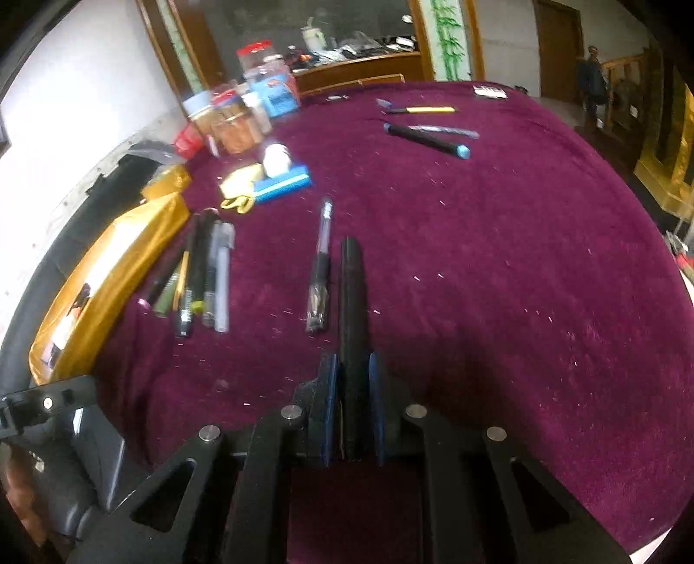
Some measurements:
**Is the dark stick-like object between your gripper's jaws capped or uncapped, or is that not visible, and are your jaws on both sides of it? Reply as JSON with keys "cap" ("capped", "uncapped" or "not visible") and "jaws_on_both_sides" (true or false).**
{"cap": "not visible", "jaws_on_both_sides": true}

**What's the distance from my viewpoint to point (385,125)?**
33.0 centimeters

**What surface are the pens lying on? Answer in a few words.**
A purple cloth-covered surface

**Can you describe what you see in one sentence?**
My gripper is around a dark marker-like object, with pens, markers, jars and other small items spread out beyond it and a cluttered ledge in the background.

